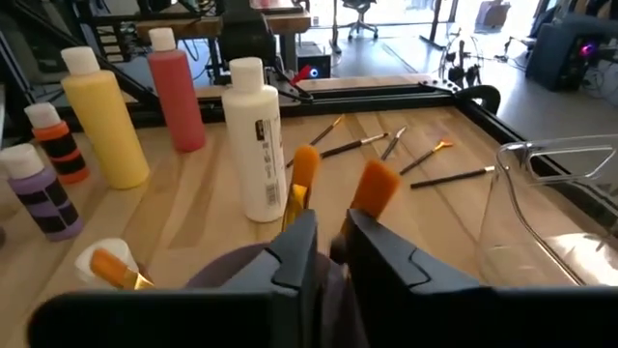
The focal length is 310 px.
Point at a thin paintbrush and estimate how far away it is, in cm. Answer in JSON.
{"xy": [333, 125], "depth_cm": 51.1}
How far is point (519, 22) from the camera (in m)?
3.83
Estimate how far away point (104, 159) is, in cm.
36.4
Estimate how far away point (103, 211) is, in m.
0.35
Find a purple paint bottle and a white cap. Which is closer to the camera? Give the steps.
Purple paint bottle: at (33, 179), depth ≈ 28.1 cm
White cap: at (78, 56), depth ≈ 31.2 cm
Compare the depths: 28.1 < 31.2
Closer: purple paint bottle
